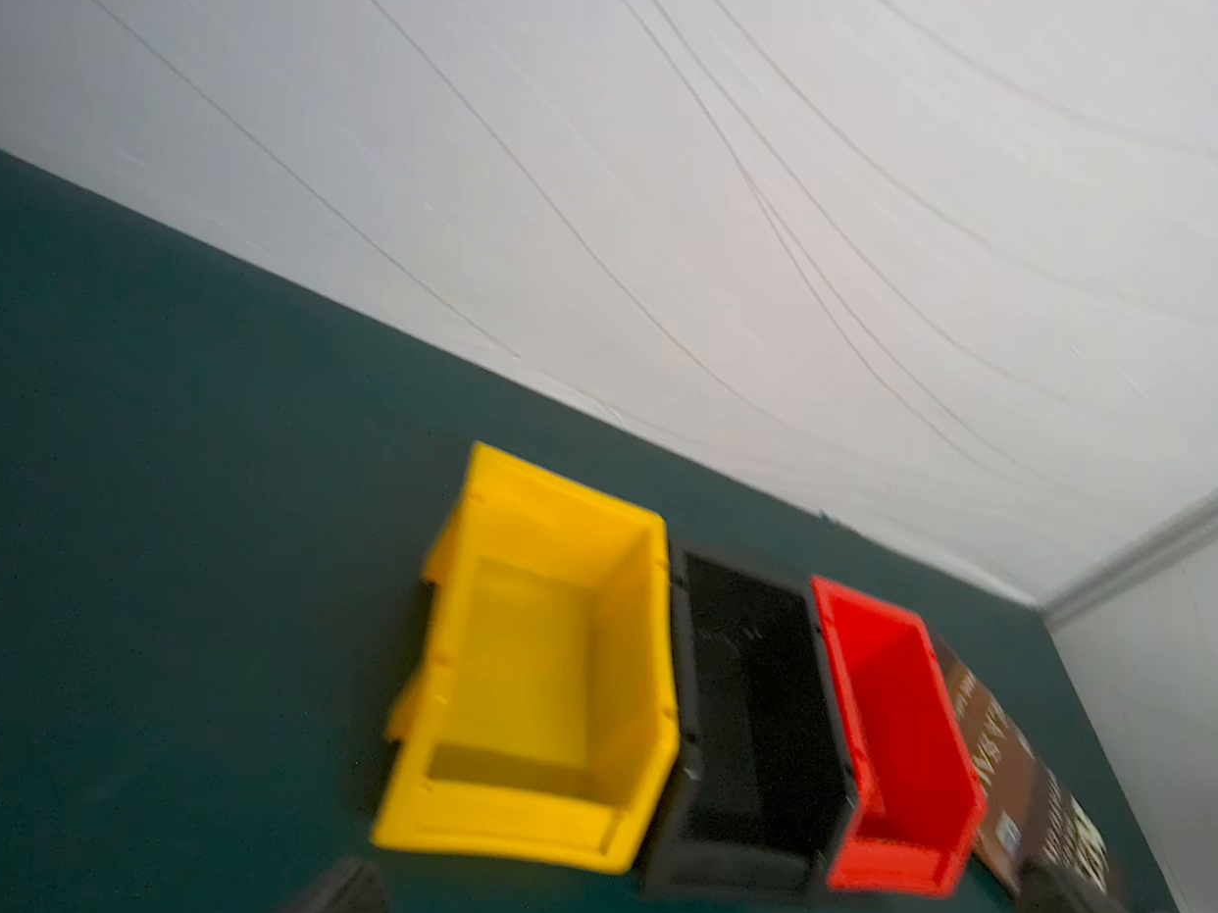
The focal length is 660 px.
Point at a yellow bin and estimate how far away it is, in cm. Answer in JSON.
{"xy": [535, 708], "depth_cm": 37.2}
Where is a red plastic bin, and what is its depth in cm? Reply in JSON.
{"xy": [921, 789], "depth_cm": 47.5}
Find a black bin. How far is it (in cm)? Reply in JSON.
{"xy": [757, 798], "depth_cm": 42.8}
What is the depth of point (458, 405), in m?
0.47
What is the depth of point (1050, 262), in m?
0.52
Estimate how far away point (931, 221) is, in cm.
48.4
